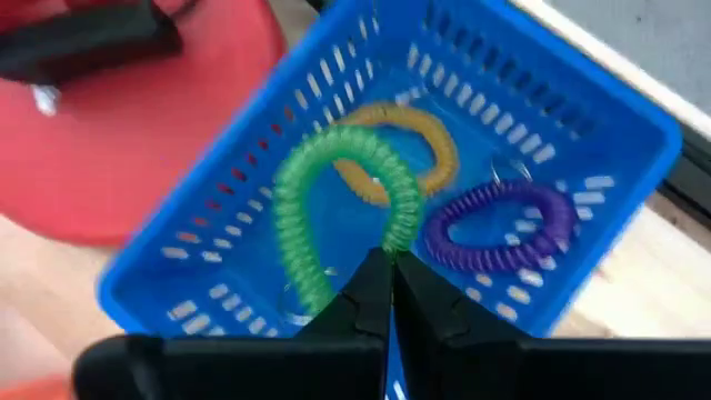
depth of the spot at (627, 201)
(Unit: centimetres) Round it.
11 centimetres

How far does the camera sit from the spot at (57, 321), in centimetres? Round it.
16 centimetres

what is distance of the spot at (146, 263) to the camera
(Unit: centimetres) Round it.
11 centimetres

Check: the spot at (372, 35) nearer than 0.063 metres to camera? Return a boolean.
false

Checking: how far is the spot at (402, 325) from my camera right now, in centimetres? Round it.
9 centimetres

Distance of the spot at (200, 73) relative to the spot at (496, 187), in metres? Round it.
0.13 metres

